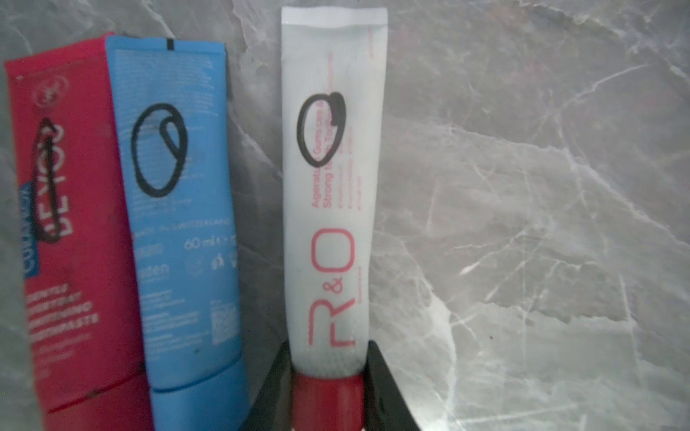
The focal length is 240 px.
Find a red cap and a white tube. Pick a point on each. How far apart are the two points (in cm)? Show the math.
Red cap: pixel (327, 400), depth ≈ 8.0 cm
White tube: pixel (334, 39), depth ≈ 10.1 cm
Gap across the image ≈ 12.6 cm
Depth gap = 10.1 − 8.0 = 2.1 cm
Distance = √(gap across the image² + depth gap²) = √(12.6² + 2.1²) = 12.8 cm
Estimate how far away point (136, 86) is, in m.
0.09
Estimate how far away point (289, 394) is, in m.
0.08
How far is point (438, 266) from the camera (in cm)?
11.3
